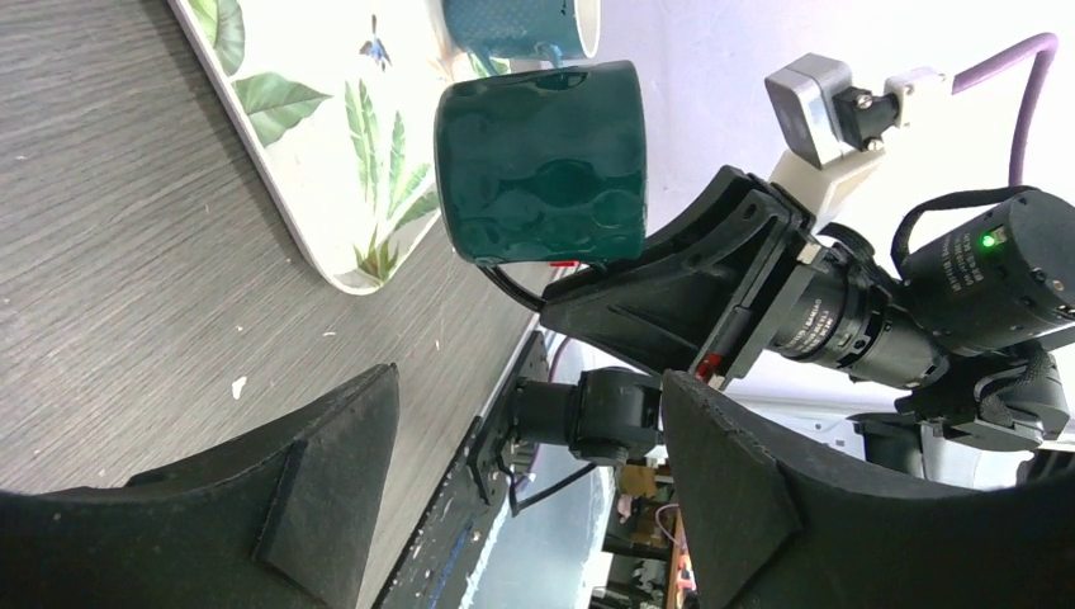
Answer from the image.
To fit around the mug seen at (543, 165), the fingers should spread 8.3 centimetres.
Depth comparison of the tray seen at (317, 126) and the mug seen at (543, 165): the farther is the tray.
